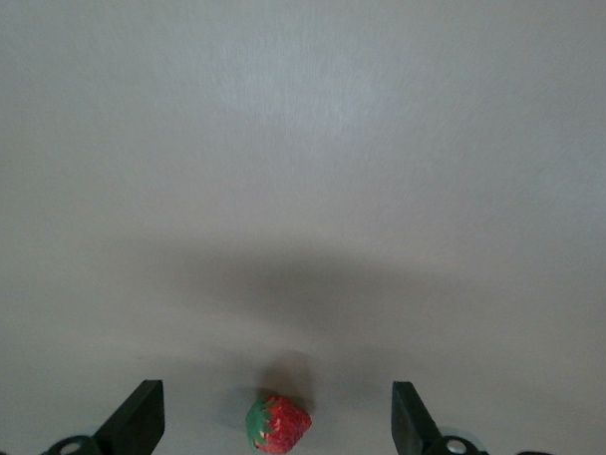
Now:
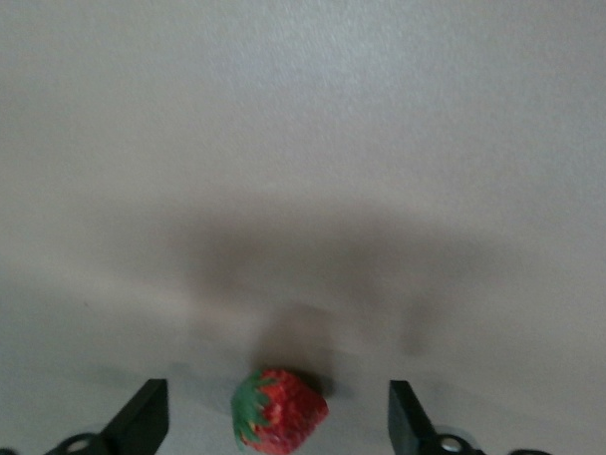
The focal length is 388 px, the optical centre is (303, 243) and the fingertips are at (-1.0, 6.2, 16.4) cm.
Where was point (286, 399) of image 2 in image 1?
[283, 415]
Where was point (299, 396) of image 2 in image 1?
[291, 412]
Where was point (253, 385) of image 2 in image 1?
[261, 407]
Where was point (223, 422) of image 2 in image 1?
[237, 435]
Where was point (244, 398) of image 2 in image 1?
[255, 416]
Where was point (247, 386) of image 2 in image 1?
[257, 408]
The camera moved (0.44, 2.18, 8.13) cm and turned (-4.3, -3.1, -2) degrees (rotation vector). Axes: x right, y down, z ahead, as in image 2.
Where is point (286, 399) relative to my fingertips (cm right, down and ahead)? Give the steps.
Match in image 1: (283, 415)
Lens distortion: small
With the camera's turn undone = (283, 415) rotated by (4.3, 3.1, 2) degrees = (299, 381)
Parallax in y = 381 - 399 = -18 px
Pixels from centre = 381 - 243 = 138 px
Depth = (focal length * move down - pixels from centre * move ahead) / parallax = (388 * 2.18 - 138 * 8.13) / (-18) = (845.84 - 1121.94) / (-18) = -276.1 / (-18) = 15.3 cm
Right of the camera = (x - centre x) * depth / focal length = (286 - 303) * 15.3 / 388 = -0.7 cm
Down from the camera = (y - centre y) * depth / focal length = (399 - 243) * 15.3 / 388 = 6.2 cm
From the fingertips = (right, down, depth) - fingertips = (-0.7, 6.2, 15.3) - (-1.0, 6.2, 16.4) = (0.3, 0.0, -1.1) cm
If I closed now, would that point be between the fingertips? yes
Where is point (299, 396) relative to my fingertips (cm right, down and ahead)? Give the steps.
Match in image 1: (291, 412)
Lens distortion: small
With the camera's turn undone = (291, 412) rotated by (4.3, 3.1, 2) degrees = (307, 378)
Parallax in y = 378 - 396 = -18 px
Pixels from centre = 378 - 243 = 135 px
Depth = (focal length * move down - pixels from centre * move ahead) / parallax = (388 * 2.18 - 135 * 8.13) / (-18) = (845.84 - 1097.55) / (-18) = -251.71 / (-18) = 14.0 cm
Right of the camera = (x - centre x) * depth / focal length = (299 - 303) * 14.0 / 388 = -0.1 cm
Down from the camera = (y - centre y) * depth / focal length = (396 - 243) * 14.0 / 388 = 5.5 cm
From the fingertips = (right, down, depth) - fingertips = (-0.1, 5.5, 14.0) - (-1.0, 6.2, 16.4) = (0.9, -0.7, -2.4) cm
If I closed now, would that point be between the fingertips? yes
